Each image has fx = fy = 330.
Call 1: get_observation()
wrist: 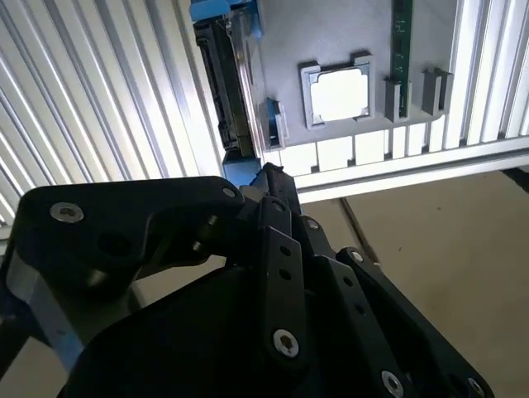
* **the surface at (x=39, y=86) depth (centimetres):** 29.8
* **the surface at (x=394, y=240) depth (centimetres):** 134.8
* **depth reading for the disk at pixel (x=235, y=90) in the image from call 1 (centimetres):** 15.4
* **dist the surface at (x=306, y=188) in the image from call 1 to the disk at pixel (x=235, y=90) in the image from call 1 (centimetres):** 22.3
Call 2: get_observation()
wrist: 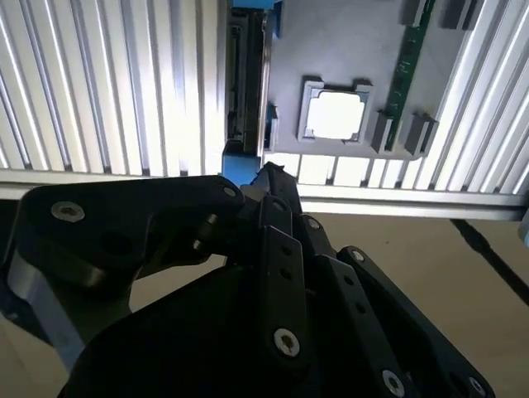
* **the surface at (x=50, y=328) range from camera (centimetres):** 6.6
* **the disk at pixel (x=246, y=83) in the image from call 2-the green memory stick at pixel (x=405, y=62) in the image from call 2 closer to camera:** disk
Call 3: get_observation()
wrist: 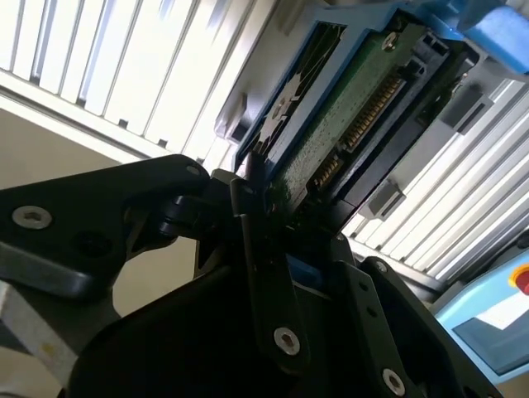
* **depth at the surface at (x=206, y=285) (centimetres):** 8.1
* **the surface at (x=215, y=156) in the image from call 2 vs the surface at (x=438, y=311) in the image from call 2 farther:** surface at (x=438, y=311) in the image from call 2
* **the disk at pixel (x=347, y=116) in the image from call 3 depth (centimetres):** 10.8
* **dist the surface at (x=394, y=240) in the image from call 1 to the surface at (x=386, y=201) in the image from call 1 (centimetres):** 18.4
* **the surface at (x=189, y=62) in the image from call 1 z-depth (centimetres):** 29.0
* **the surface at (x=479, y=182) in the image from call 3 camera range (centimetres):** 34.7
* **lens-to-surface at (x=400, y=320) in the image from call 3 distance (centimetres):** 10.0
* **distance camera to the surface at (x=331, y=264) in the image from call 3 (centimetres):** 11.0
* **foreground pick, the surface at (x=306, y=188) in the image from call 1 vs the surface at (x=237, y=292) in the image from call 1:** surface at (x=237, y=292) in the image from call 1
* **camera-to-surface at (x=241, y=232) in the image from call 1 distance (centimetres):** 10.9
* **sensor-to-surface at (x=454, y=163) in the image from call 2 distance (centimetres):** 34.8
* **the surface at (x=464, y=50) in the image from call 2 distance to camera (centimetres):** 28.9
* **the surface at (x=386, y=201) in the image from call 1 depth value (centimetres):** 128.2
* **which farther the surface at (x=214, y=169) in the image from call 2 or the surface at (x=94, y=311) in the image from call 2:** surface at (x=214, y=169) in the image from call 2
